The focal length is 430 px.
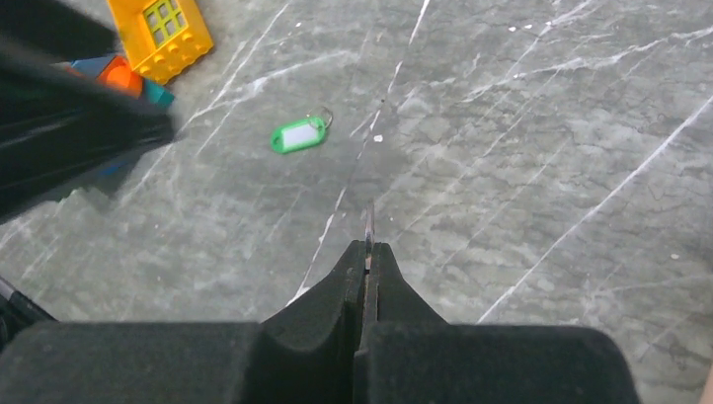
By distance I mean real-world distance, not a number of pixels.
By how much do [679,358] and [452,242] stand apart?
14.2 centimetres

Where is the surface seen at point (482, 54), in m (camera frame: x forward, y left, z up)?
(0.296, -0.089, 0.104)

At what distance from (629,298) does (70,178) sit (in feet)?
0.923

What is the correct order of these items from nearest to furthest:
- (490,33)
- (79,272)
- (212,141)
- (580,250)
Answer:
(580,250) → (490,33) → (212,141) → (79,272)

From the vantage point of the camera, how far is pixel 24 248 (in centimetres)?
43.5

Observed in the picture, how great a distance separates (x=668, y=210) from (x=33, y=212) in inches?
21.19

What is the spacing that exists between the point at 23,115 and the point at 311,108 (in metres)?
0.215

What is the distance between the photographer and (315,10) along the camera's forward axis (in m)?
0.355

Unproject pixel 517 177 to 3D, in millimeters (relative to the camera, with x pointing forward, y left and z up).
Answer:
(273, -106, 16)

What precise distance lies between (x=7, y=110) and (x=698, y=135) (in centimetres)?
32.7

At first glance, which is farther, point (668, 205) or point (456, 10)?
point (456, 10)

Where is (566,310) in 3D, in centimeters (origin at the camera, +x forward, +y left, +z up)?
(25.0, -12.7, -6.6)

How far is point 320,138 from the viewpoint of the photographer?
0.329 metres

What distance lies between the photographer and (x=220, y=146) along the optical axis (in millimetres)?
367

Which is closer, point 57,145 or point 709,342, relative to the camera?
point 57,145

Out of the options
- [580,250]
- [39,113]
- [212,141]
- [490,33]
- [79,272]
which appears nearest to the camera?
[39,113]

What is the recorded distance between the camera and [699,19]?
0.812ft

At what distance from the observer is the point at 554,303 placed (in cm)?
25.3

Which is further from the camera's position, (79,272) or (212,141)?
(79,272)

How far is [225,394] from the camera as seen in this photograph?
3.1cm

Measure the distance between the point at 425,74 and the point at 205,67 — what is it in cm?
20.2

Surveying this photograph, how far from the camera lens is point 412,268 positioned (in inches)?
11.40

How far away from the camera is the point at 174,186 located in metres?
0.378
